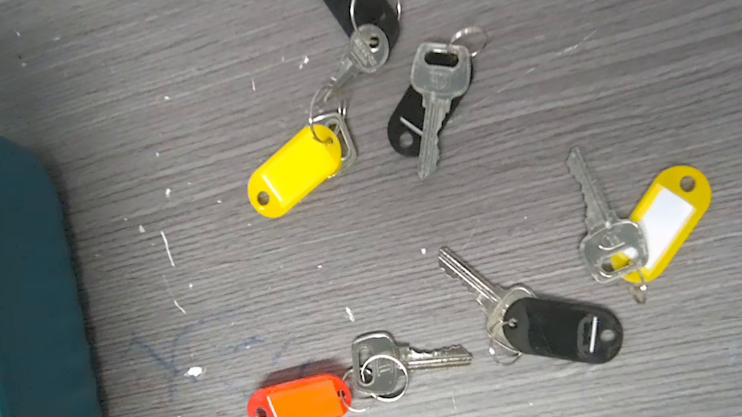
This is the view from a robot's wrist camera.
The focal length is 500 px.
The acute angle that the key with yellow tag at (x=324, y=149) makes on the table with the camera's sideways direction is 40 degrees.
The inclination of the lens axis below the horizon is 76 degrees.
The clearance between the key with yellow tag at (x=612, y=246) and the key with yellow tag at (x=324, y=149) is 9.2 centimeters.
